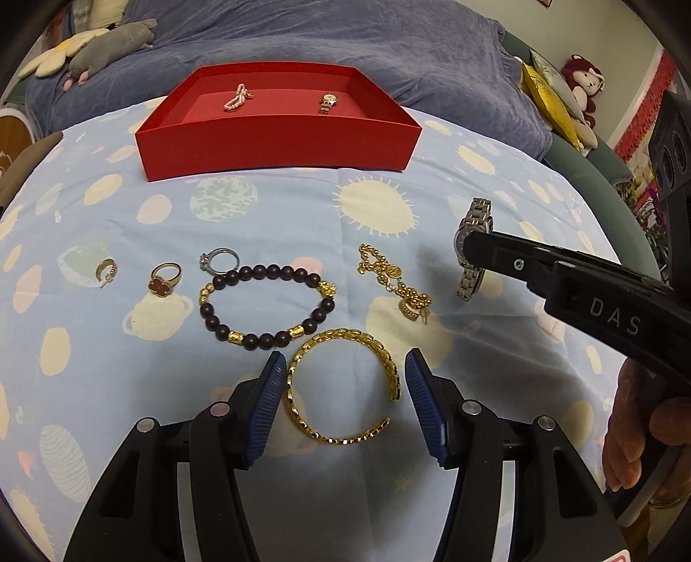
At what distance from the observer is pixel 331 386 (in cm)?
12.5

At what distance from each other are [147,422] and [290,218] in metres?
0.149

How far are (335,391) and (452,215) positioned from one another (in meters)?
0.182

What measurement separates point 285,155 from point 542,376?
10.40 inches

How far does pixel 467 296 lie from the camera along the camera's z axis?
16.1 cm

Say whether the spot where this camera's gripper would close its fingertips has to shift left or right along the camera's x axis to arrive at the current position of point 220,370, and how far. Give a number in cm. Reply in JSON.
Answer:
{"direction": "left", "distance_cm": 6.1}

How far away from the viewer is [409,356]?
0.377 ft

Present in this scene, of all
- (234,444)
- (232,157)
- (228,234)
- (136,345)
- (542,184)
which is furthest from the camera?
(542,184)

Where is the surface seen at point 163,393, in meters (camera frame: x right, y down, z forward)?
(-0.090, 0.050, 0.101)

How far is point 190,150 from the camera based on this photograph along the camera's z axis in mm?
160

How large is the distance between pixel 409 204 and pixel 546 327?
6.30 inches

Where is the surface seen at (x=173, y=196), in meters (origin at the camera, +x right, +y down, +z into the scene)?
(-0.133, -0.072, 0.164)

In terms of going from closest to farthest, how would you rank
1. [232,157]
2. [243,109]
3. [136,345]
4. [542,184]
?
[136,345] < [232,157] < [243,109] < [542,184]

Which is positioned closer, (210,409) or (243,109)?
(210,409)

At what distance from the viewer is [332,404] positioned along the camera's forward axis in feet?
0.394

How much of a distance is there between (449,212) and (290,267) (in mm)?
155

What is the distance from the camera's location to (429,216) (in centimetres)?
21.1

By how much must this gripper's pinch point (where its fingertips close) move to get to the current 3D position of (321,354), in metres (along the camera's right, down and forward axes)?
(-0.013, -0.003, 0.002)

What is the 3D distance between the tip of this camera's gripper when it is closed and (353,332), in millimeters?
17

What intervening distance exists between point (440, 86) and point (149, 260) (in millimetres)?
946

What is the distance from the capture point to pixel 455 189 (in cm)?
24.6

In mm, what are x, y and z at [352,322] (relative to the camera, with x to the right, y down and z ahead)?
(3, 17, 145)

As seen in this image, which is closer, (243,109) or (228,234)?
(228,234)

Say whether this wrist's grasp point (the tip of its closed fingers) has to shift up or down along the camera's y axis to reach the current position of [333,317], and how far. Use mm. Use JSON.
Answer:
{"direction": "up", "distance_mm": 20}

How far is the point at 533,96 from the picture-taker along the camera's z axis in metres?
0.858

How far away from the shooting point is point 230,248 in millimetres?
153

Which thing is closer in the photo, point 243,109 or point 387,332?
point 387,332
